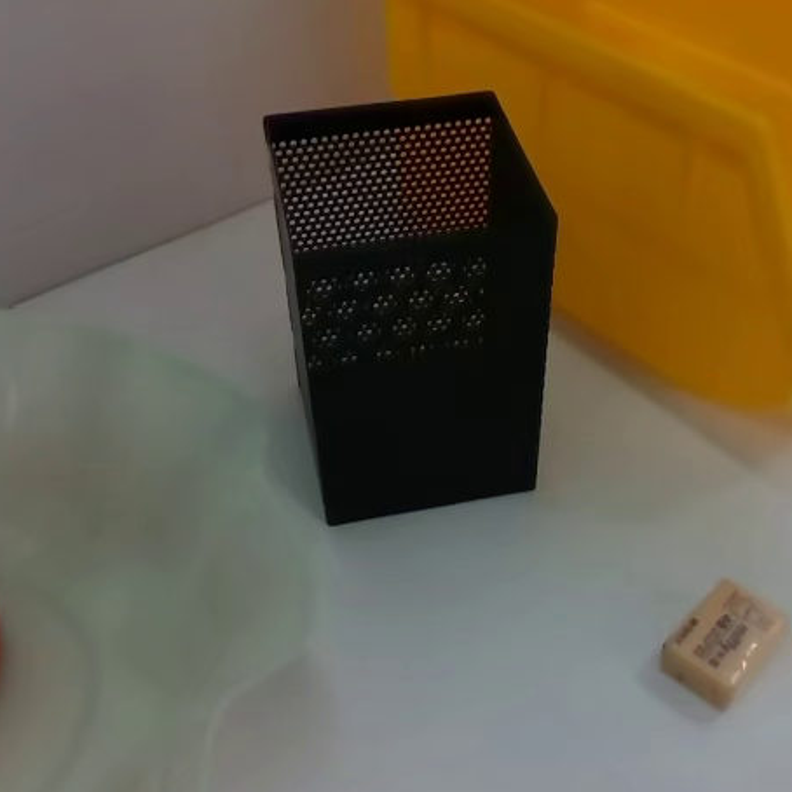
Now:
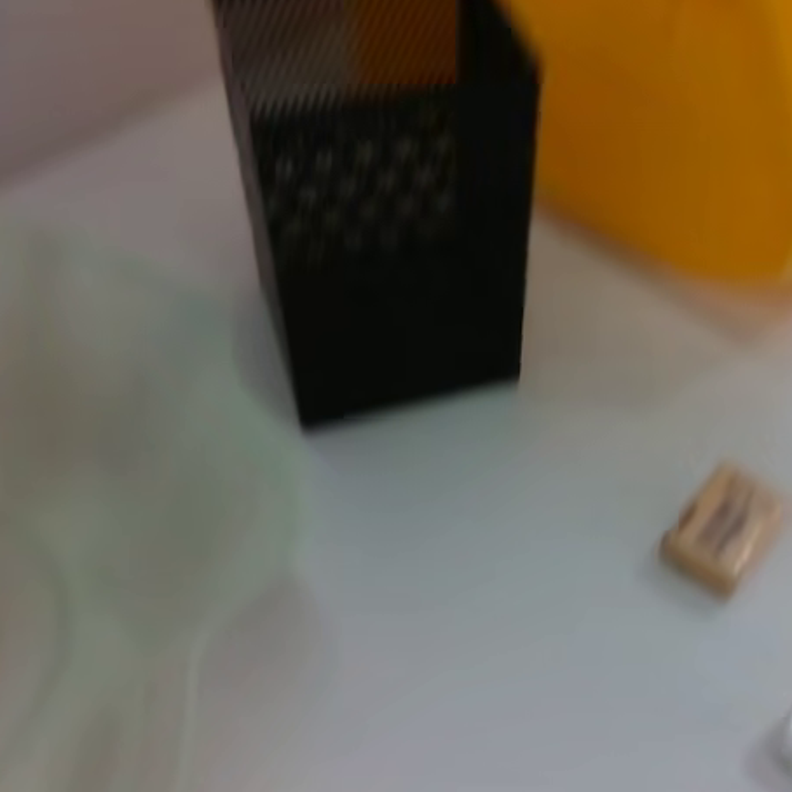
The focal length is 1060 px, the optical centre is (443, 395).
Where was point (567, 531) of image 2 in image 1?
[573, 636]
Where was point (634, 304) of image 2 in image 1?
[648, 423]
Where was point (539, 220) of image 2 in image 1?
[560, 343]
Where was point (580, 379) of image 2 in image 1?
[593, 491]
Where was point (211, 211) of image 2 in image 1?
[260, 318]
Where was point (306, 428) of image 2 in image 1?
[330, 521]
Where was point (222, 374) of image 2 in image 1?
[258, 471]
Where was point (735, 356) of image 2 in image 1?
[742, 478]
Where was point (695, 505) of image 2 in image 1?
[694, 618]
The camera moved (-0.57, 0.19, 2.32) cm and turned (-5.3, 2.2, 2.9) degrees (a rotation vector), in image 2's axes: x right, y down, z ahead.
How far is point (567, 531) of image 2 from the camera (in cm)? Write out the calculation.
In image 1: (573, 636)
Lens distortion: small
Without the rotation = (573, 636) rotated by (5.3, -2.2, -2.9) degrees = (539, 528)
Parallax in x = 539 - 567 = -28 px
Pixels from centre = 539 - 443 = 96 px
Depth = (focal length * move right - pixels from centre * move ahead) / parallax = (1060 * (-0.57) - 96 * 2.32) / (-28) = (-604.2 - 222.72) / (-28) = -826.92 / (-28) = 29.5 cm
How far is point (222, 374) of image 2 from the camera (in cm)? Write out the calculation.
In image 1: (258, 471)
Lens distortion: small
Without the rotation = (258, 471) rotated by (5.3, -2.2, -2.9) degrees = (218, 383)
Parallax in y = 383 - 374 = 9 px, too small to triangulate
Estimated depth ≈ 26.6 cm
